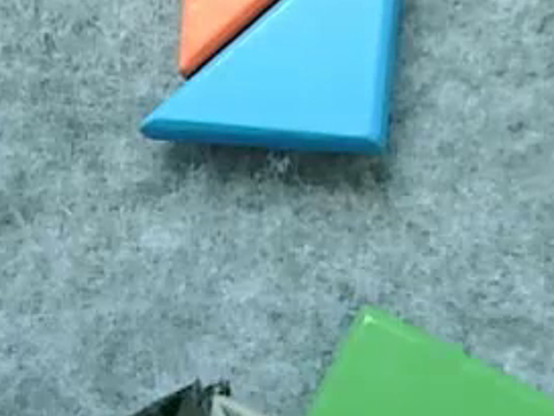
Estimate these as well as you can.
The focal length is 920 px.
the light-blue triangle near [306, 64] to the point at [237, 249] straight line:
2.8 cm
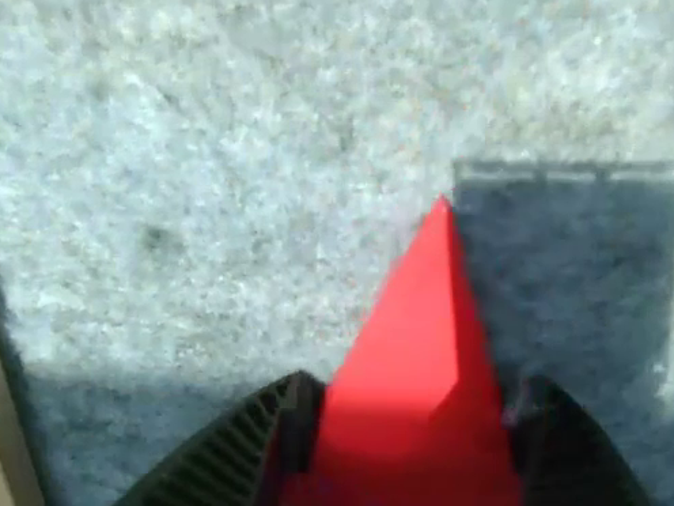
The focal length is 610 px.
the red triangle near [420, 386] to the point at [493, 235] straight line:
2.8 cm
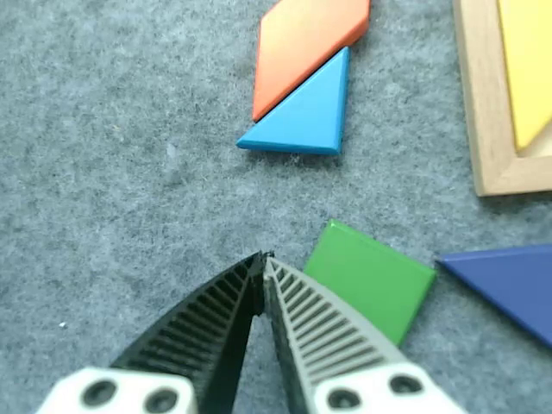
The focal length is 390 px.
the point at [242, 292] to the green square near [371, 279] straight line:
4.0 cm
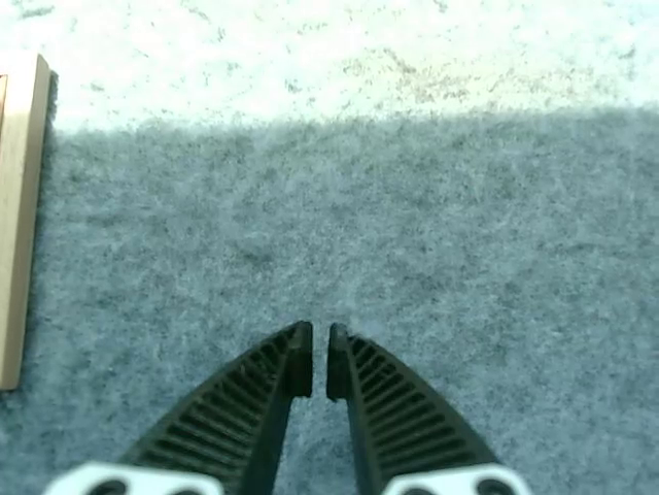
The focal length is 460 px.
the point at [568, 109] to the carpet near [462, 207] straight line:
5.7 cm
